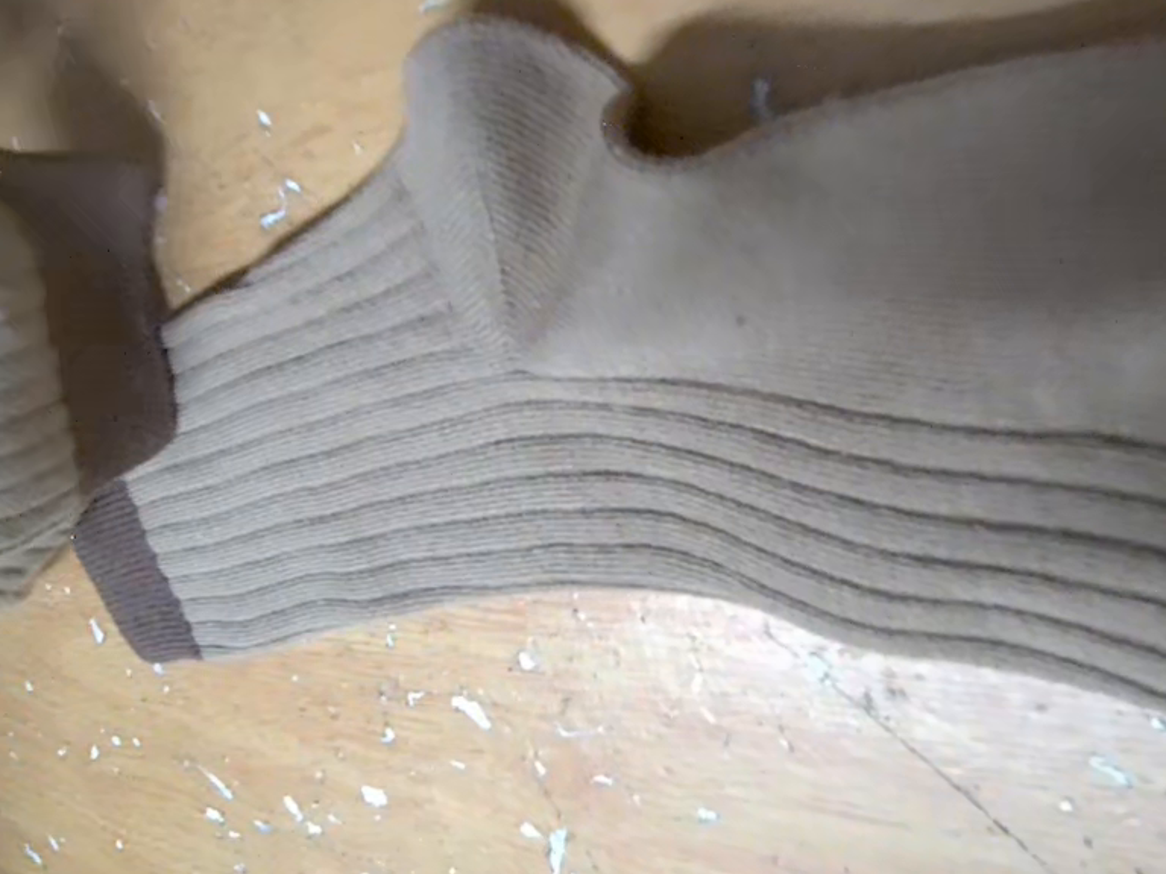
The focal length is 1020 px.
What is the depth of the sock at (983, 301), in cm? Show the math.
Real size ≈ 7.3 cm
Opposite edges: (951, 659), (1006, 62)
Size in the image = sqrt((1006 - 951)^2 + (659 - 62)^2) = 600 px
Depth = focal length * real size / size in the image = 1020 * 7.3 / 600 = 12.4 cm
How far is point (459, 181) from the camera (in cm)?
16.3
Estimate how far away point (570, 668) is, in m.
0.19
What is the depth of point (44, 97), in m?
0.23
